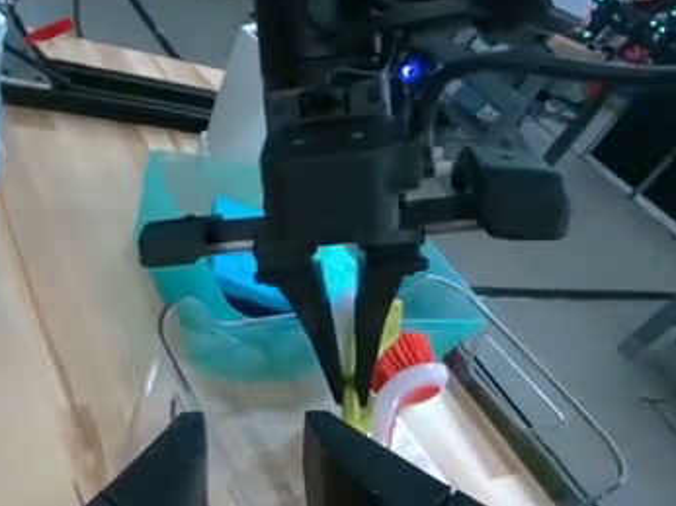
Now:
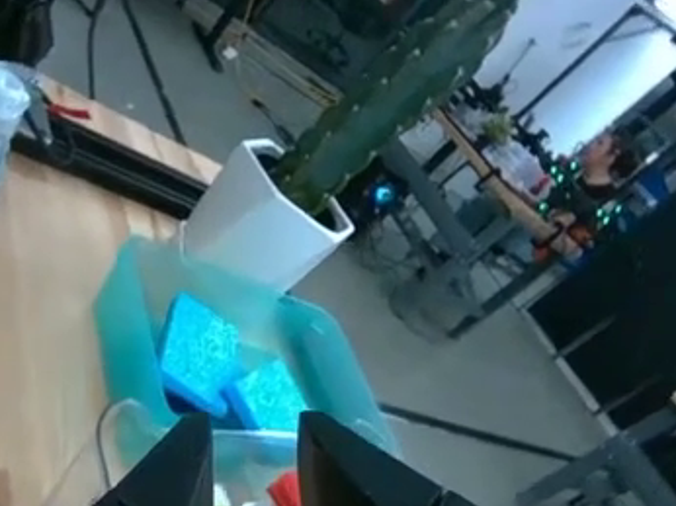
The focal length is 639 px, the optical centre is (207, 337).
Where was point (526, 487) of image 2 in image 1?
[628, 336]
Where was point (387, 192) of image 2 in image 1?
[413, 68]
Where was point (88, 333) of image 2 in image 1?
[135, 261]
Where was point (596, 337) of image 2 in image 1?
[674, 163]
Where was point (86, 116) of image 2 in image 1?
[79, 51]
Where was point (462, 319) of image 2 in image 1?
hidden
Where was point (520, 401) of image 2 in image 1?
[603, 250]
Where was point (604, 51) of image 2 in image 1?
out of view
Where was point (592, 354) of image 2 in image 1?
[672, 185]
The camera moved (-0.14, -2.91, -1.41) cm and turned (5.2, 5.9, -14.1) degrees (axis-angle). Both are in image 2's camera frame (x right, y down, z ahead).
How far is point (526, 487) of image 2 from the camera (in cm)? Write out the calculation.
In image 1: (628, 336)
Lens distortion: small
Without the rotation = (628, 336) rotated by (-5.2, -5.9, 14.1) degrees = (525, 482)
Shift in y = 482 - 487 = -5 px, too small to triangulate
Depth: about 303.0 cm
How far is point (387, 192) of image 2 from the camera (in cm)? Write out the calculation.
In image 1: (413, 68)
Lens distortion: small
Without the rotation = (413, 68) rotated by (-5.2, -5.9, 14.1) degrees = (386, 187)
Shift in y = 187 - 192 = -5 px, too small to triangulate
Depth: about 365.5 cm
